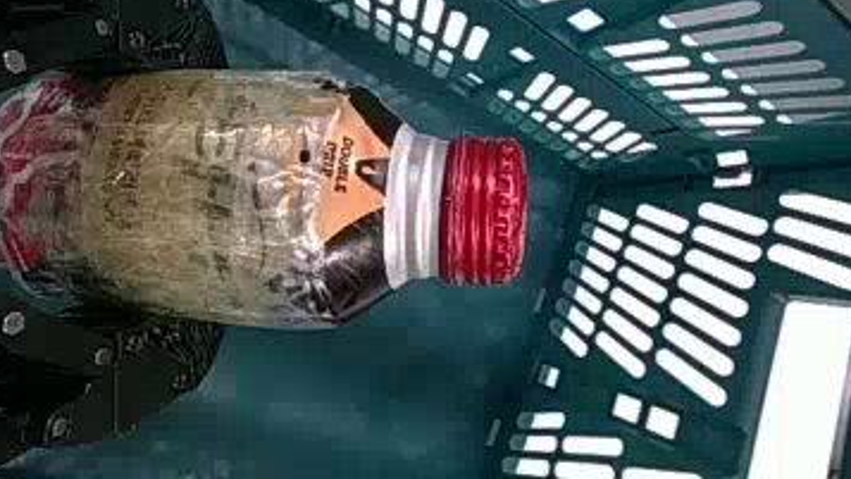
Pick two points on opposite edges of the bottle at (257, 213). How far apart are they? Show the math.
Actual span ~ 6.7 cm
Opposite edges: (257, 72), (257, 325)
Apparent span = 325 - 72 = 253 px
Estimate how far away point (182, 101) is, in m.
0.136
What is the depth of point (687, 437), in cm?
23.4
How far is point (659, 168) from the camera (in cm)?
31.3
